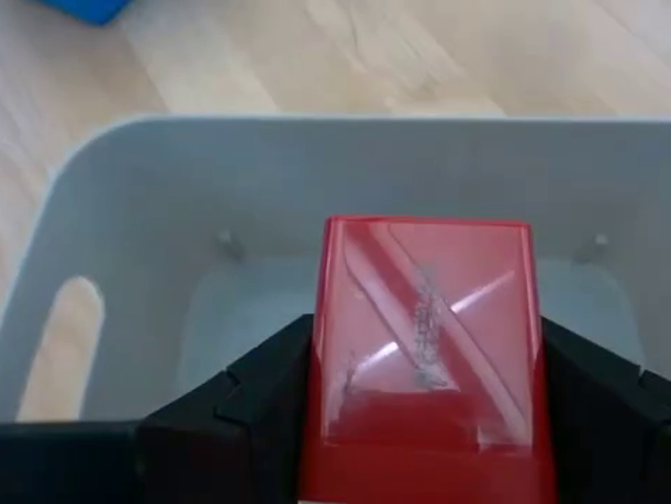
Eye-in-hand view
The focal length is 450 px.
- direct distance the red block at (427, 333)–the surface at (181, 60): 23.0 cm.
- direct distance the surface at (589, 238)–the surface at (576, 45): 13.3 cm.
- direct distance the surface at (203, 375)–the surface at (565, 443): 13.5 cm.
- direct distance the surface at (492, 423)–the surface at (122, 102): 24.0 cm.
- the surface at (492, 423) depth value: 7.2 cm.
